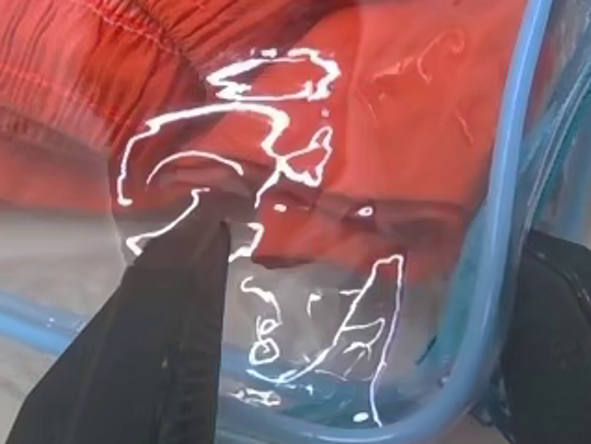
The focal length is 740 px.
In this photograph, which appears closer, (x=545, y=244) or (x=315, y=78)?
(x=545, y=244)

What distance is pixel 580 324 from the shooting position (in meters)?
0.074

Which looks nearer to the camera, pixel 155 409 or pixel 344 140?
pixel 155 409

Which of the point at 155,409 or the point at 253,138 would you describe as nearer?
the point at 155,409

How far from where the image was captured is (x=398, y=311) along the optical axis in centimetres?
11.3

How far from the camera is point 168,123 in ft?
0.464

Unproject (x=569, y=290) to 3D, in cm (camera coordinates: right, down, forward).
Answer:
(3.0, 0.7, 7.9)

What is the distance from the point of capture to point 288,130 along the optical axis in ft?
0.423

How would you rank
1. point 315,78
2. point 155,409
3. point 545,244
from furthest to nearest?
1. point 315,78
2. point 545,244
3. point 155,409

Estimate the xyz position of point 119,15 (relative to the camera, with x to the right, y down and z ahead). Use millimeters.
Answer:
(-35, -41, 144)

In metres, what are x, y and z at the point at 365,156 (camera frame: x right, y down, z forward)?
(0.011, -0.011, 0.119)

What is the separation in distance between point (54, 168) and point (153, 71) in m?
0.034

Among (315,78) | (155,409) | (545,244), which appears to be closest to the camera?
(155,409)

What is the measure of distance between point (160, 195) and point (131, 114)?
18mm

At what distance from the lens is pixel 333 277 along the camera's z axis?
0.122 meters

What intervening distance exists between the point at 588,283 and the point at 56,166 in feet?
0.381

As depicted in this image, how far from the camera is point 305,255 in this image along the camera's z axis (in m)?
0.125

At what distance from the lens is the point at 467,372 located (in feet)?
0.307

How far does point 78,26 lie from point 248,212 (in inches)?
2.13

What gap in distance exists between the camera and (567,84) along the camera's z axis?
0.112 meters

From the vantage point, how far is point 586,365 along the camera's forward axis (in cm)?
7.2

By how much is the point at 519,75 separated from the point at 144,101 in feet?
0.240

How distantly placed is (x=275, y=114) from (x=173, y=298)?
61 mm
